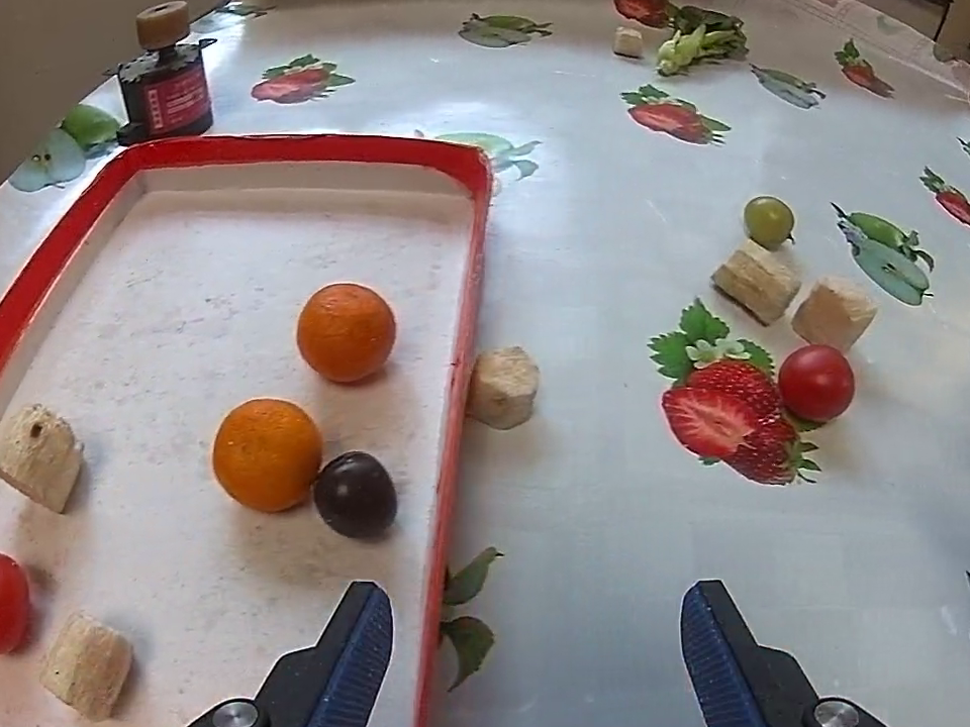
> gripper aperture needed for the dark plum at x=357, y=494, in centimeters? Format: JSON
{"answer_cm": 2.7}
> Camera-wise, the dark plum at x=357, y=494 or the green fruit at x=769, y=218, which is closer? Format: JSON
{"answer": "dark plum"}
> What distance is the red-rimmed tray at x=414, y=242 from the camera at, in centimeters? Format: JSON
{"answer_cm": 27.3}
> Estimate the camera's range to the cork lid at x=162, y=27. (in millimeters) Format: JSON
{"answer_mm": 257}
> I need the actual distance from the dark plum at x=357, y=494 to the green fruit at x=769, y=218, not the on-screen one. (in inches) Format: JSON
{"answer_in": 9.8}
